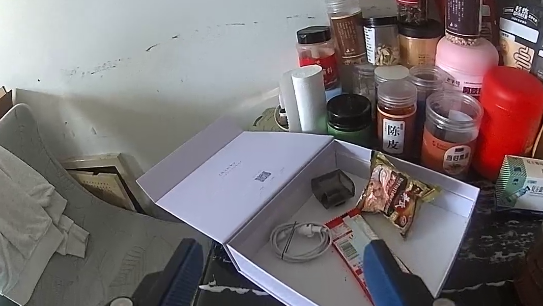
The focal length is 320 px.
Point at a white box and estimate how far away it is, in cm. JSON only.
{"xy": [433, 247], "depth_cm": 35.8}
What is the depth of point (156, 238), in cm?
84.7
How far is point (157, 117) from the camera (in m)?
0.754
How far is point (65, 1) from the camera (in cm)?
56.3
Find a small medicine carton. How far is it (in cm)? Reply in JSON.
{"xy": [537, 183], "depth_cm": 31.6}
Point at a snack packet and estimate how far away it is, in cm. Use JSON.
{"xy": [395, 196], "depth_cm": 37.3}
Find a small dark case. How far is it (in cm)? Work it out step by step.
Position in the image: (333, 184)
Edge pixels: (315, 196), (353, 181)
Apparent size = sqrt((353 - 315)**2 + (196 - 181)**2) = 41 px
Real size ~ 5.7 cm
Distance = focal length * real size / apparent size = 320 * 5.7 / 41 = 44.5 cm
